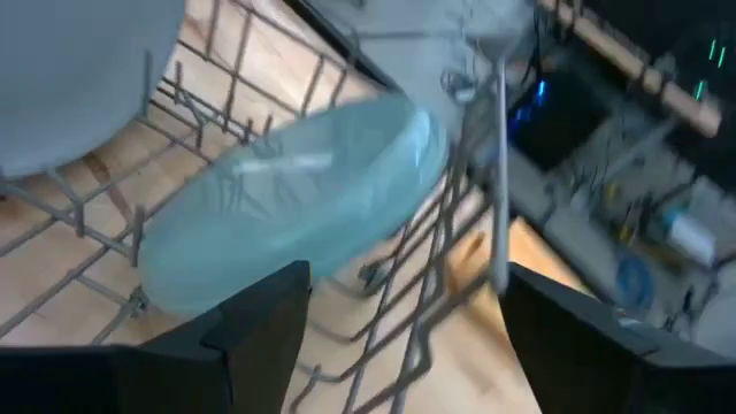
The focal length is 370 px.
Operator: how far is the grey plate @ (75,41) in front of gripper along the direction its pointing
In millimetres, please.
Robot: roughly 147 millimetres
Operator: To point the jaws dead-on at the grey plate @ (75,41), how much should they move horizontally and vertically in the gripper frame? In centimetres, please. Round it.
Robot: left 19 centimetres and up 7 centimetres
